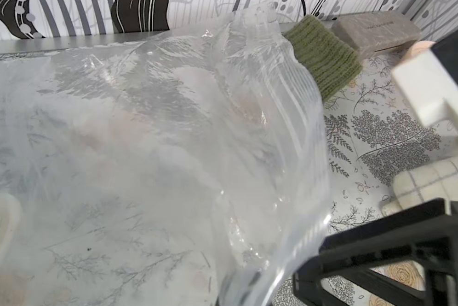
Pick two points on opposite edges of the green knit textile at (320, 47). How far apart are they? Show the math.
Physical size ≈ 10.5 cm
Edge pixels: (302, 18), (344, 85)
Size in the image = √((344 − 302)² + (85 − 18)²) = 79 px
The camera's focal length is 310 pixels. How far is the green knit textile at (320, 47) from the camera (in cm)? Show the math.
Distance from the camera = focal length × physical size ÷ size in the image = 310 × 10.5 ÷ 79 = 41.2 cm
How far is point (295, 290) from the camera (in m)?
0.158
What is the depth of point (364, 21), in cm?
49.9
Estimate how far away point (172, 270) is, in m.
0.274
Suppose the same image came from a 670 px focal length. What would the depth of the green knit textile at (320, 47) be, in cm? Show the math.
Distance from the camera = focal length × physical size ÷ size in the image = 670 × 10.5 ÷ 79 = 89.1 cm
